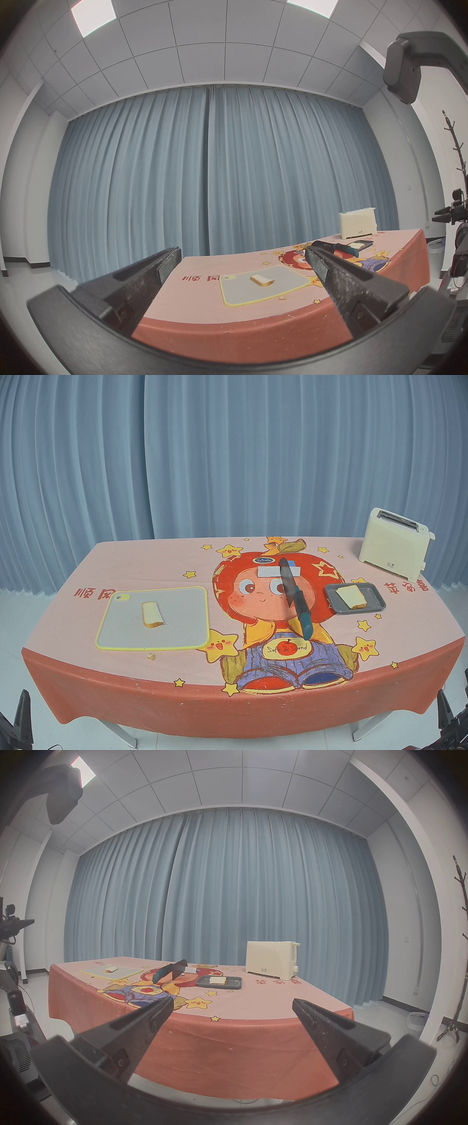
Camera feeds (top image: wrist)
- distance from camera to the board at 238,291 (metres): 0.33
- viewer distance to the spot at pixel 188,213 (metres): 1.26
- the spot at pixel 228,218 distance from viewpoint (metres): 1.28
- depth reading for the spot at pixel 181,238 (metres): 1.19
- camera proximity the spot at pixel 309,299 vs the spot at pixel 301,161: spot at pixel 309,299
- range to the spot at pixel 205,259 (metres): 0.67
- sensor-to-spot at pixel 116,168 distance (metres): 1.32
